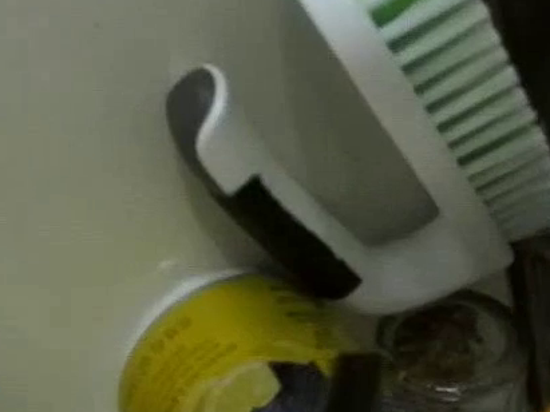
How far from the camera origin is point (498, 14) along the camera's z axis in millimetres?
234

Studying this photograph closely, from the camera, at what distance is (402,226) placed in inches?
10.01

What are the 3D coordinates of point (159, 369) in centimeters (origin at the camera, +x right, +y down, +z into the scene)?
(-2.5, 3.6, 22.1)

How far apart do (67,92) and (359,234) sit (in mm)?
83

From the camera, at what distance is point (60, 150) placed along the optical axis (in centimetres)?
20.2

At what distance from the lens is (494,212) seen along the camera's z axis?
0.717 feet

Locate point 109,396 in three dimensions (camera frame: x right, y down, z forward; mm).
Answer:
(-38, 45, 239)

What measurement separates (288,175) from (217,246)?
0.075 feet

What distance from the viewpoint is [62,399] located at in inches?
9.18

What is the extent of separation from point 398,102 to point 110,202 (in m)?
0.066

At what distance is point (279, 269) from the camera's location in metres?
0.241

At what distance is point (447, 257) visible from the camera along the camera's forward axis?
23.6cm

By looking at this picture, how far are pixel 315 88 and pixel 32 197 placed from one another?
6.2 centimetres

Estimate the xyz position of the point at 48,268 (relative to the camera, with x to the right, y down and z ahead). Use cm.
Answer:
(-4.5, 1.3, 21.4)

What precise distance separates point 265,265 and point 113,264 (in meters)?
0.037

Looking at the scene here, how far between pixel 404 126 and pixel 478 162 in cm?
2.6

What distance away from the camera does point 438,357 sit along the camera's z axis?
0.846 feet

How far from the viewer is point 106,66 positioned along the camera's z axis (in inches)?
7.75
